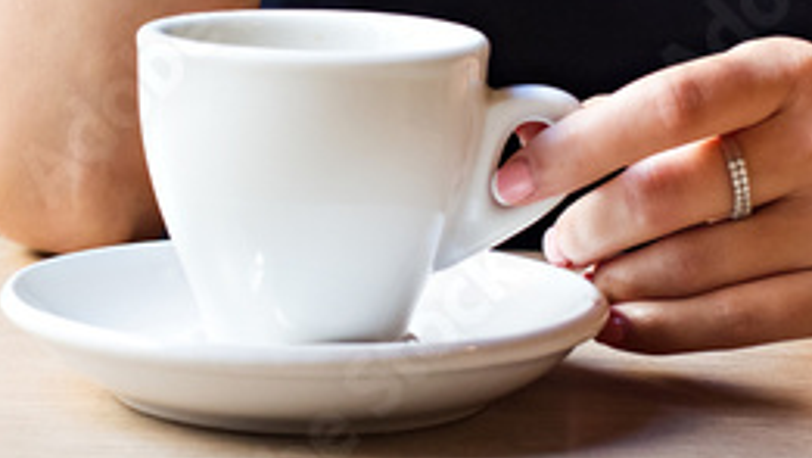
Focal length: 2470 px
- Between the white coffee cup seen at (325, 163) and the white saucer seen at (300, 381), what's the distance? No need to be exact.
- approx. 6 cm
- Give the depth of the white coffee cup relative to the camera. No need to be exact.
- approx. 59 cm
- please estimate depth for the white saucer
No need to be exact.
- approx. 57 cm
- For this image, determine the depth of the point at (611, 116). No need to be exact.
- approx. 63 cm
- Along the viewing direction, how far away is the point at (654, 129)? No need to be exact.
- approx. 63 cm
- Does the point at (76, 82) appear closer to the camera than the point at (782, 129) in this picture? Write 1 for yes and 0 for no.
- 0
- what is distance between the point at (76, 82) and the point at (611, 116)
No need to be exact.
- approx. 28 cm
